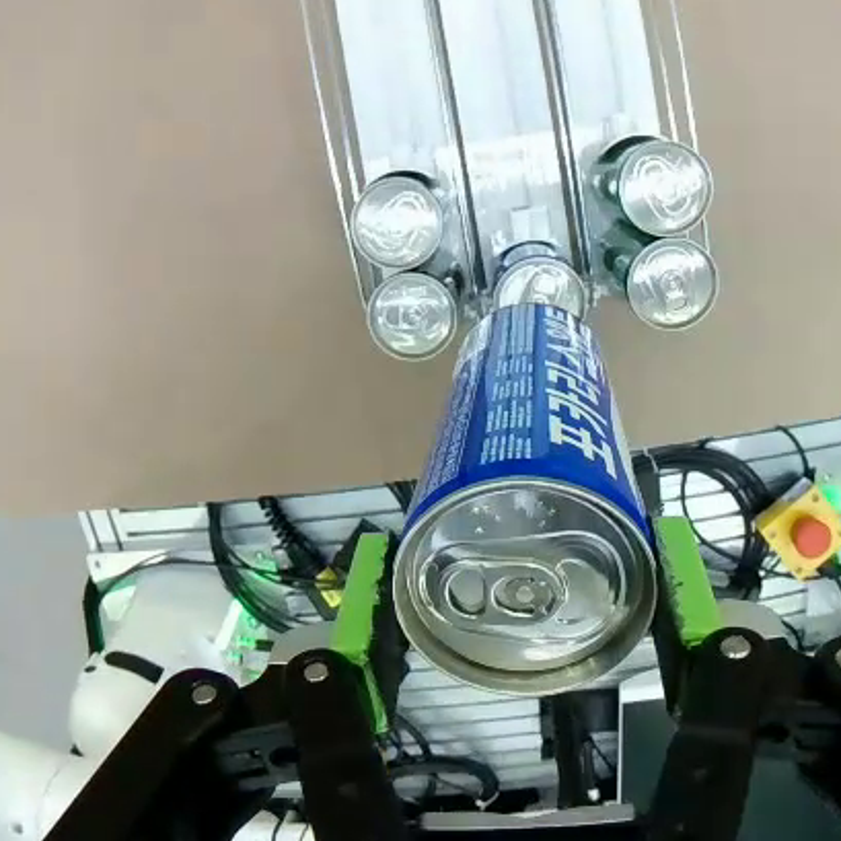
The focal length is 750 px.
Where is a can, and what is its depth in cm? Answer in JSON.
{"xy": [397, 221], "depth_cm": 41.1}
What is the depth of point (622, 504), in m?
0.13
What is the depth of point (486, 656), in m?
0.13
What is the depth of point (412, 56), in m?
0.49
